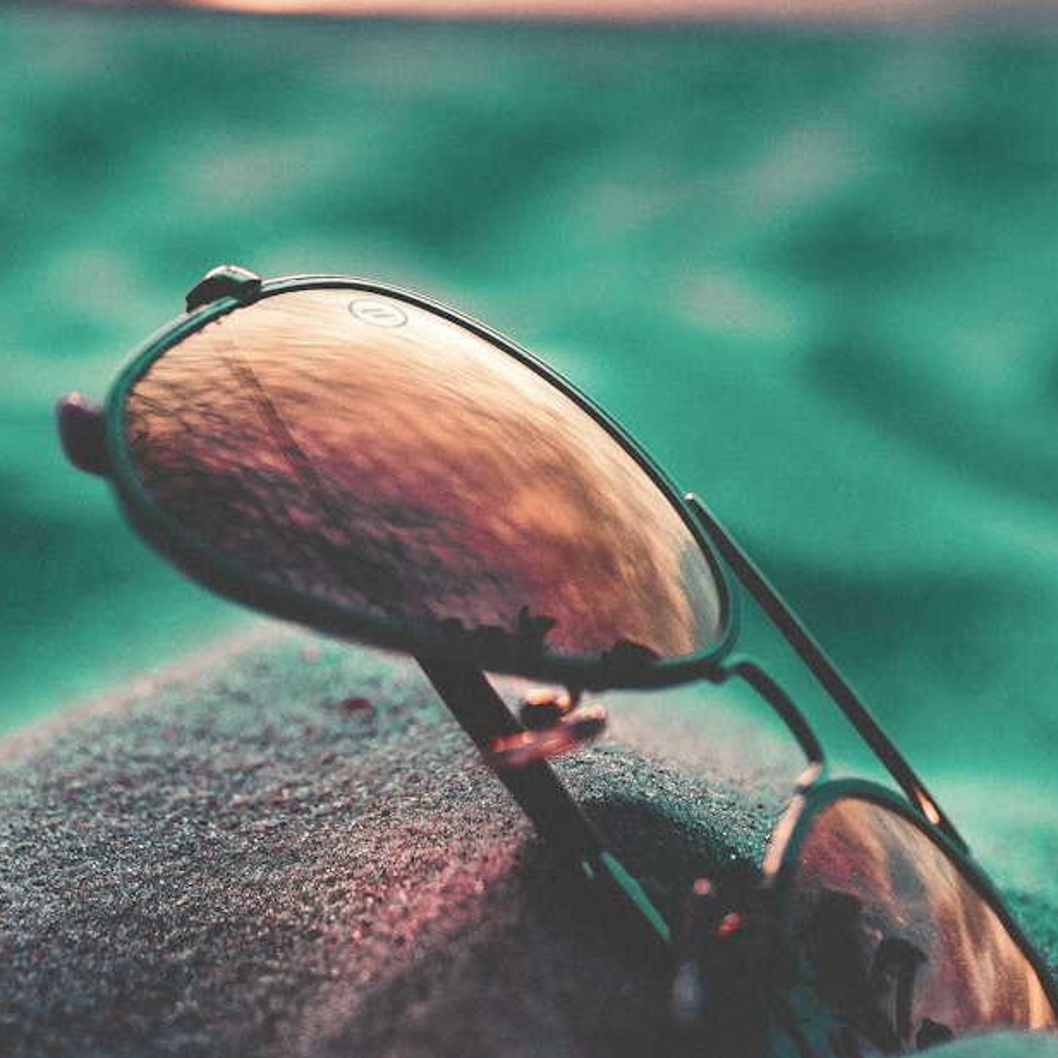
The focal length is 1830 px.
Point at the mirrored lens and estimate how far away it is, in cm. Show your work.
Pixel: (414, 481)
Endpoints: (146, 368), (718, 610)
Span in the image = √((718 - 146)² + (610 - 368)²) = 621 px
Real span ≈ 5.9 cm
Depth = focal length · real span / span in the image = 1830 · 5.9 / 621 = 17.4 cm
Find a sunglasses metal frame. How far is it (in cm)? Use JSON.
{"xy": [488, 717], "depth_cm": 16.9}
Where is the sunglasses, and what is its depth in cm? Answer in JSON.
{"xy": [565, 608], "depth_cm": 16.7}
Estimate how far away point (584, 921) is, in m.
0.17
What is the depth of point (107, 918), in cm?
18.9
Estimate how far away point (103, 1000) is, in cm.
17.8
